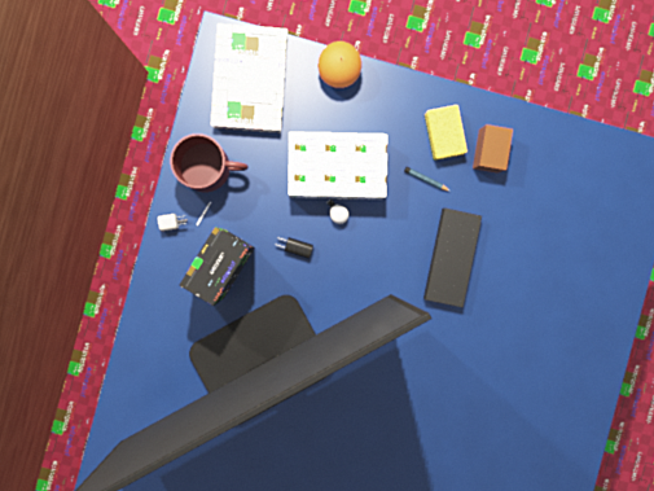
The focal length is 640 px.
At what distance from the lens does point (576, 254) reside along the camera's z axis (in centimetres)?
119.5

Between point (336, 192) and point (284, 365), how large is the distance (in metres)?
0.33

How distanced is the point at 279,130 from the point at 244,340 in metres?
0.38

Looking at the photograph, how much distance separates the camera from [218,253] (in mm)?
1013

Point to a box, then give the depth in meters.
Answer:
(337, 166), 1.114 meters

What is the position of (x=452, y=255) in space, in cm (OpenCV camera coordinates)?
(22.5, 1.8, 116.0)

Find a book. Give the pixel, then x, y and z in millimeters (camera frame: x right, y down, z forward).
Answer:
[249, 78], at (-138, -296, 1140)

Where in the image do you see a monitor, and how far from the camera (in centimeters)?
[248, 390], 89.4 centimeters

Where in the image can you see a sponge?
(446, 132)

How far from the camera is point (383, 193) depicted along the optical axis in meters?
1.12

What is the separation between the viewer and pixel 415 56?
6.240 feet

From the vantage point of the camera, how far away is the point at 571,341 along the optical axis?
3.918 feet

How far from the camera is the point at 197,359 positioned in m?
1.15

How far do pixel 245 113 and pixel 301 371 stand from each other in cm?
51.5

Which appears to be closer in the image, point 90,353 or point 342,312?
point 342,312

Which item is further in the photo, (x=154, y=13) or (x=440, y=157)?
(x=154, y=13)

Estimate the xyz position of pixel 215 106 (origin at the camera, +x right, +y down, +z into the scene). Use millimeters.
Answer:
(-197, -245, 1137)

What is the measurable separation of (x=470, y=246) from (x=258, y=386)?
0.49m

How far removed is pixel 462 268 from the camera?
116.1 cm

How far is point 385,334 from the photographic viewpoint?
774 mm

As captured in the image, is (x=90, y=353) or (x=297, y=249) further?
(x=90, y=353)
